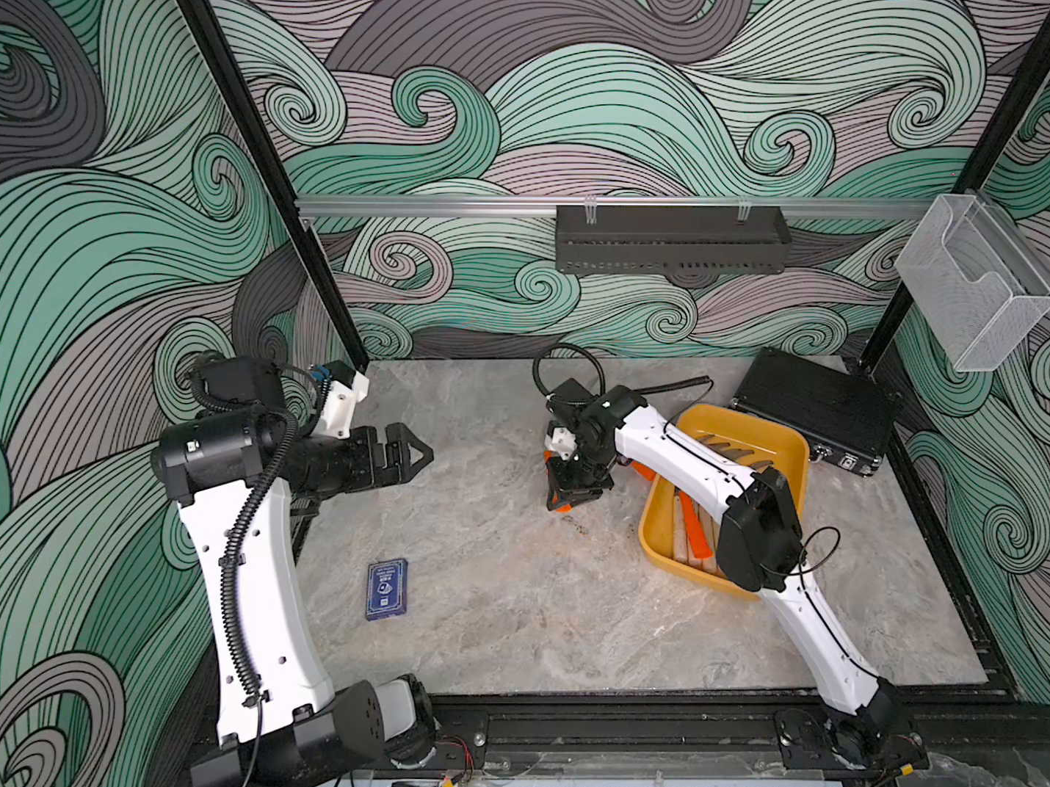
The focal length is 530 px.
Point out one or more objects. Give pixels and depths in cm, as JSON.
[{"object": "black aluminium carrying case", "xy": [830, 399], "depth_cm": 110.2}, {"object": "blue playing card box", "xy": [387, 581], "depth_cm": 88.0}]
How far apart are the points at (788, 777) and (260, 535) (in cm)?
73.1
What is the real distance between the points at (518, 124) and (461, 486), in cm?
64.9
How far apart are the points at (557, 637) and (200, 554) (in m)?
0.575
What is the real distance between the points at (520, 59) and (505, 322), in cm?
53.2
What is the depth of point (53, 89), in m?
0.559
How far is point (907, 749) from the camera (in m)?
0.735
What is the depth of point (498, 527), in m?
0.971
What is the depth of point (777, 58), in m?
0.811
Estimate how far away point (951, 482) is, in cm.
100.5
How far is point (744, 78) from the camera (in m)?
0.826
